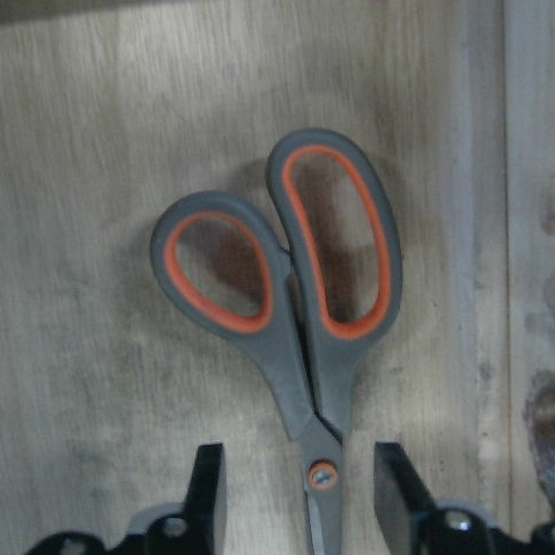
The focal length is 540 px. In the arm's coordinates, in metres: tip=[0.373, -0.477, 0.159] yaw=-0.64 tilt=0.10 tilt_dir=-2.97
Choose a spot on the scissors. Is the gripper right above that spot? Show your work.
Scissors: at (311, 390)
Going straight down, the gripper lands at: (299, 423)
Gap right in the picture ~ 0.004 m
Gap up in the picture ~ 0.012 m
Picture right, in the arm's axes = (cos(yaw), sin(yaw)) = (cos(-0.64), sin(-0.64)) = (0.802, -0.597)
Picture up, in the arm's axes = (-sin(yaw), cos(yaw)) = (0.597, 0.802)
Move = gap right * picture right + gap up * picture up = 0.004 * (0.802, -0.597) + 0.012 * (0.597, 0.802) = (0.010, 0.007) m
New position = tip + move = (0.373, -0.477) + (0.010, 0.007) = (0.383, -0.470) m
Length of the move = sqrt(0.010**2 + 0.007**2) = 0.012 m
Lined up (within 0.02 m)? 0.012 < 0.02, so yes
